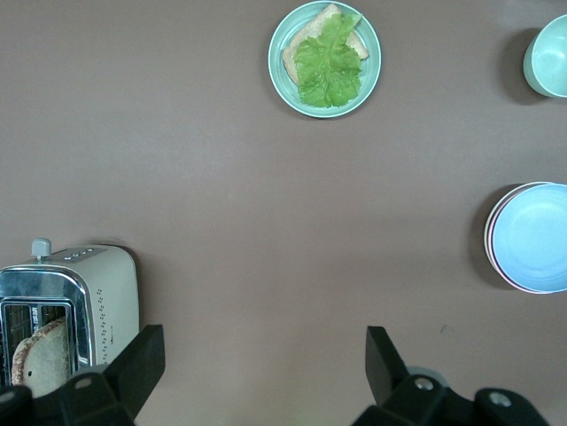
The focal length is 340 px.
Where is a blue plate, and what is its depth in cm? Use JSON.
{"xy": [532, 238], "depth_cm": 64.0}
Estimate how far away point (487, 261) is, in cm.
66.5
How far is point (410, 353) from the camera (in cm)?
68.6
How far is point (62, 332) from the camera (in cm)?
50.3
